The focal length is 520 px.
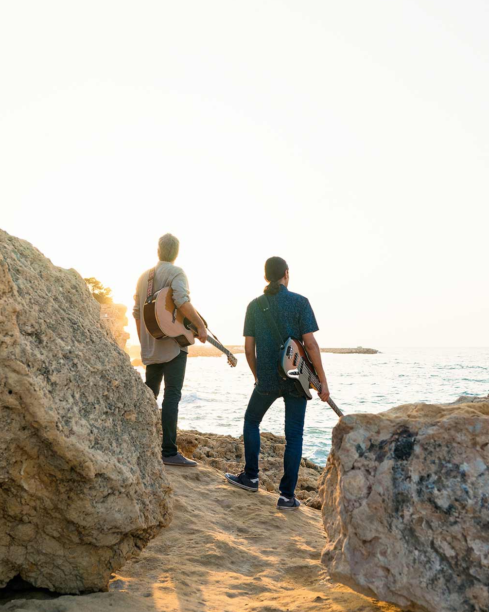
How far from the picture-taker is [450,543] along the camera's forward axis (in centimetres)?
227

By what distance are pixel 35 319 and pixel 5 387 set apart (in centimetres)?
45

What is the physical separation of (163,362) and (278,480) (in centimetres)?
274

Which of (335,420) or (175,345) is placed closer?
(175,345)

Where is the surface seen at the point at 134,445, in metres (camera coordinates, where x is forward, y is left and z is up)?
(3.14, 0.66, -0.84)

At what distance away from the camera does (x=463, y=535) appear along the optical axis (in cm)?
225

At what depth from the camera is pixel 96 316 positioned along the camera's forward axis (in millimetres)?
3550

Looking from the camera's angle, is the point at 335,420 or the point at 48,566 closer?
the point at 48,566

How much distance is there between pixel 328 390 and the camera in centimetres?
496

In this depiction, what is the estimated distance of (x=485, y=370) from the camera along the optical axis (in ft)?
108

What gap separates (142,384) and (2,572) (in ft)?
4.17

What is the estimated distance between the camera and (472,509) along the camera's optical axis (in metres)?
2.27

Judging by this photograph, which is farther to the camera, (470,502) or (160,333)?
(160,333)

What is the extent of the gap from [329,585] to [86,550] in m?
1.47

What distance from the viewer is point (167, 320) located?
5104 millimetres

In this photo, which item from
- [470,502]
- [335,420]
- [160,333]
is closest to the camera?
[470,502]

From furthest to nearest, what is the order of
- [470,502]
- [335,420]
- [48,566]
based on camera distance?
1. [335,420]
2. [48,566]
3. [470,502]

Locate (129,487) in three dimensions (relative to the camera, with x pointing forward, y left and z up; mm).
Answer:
(2914, 645, -1017)

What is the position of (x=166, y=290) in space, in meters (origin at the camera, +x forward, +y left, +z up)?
(5.14, 0.77, 0.15)

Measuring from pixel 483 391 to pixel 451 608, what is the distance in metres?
18.2

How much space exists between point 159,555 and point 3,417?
1.70m

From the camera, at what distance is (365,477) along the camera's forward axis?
252 cm

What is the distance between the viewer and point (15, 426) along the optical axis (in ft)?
8.40
